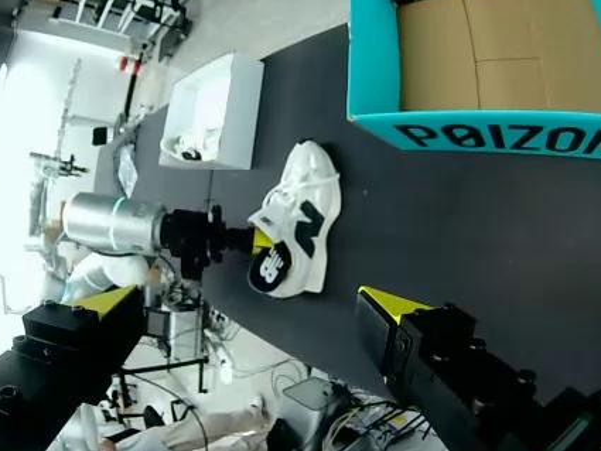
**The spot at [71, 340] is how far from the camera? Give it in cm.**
6.4 cm

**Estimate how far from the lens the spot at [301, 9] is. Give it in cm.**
170.2 cm

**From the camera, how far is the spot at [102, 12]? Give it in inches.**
124.9 in

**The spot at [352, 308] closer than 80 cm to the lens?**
Yes

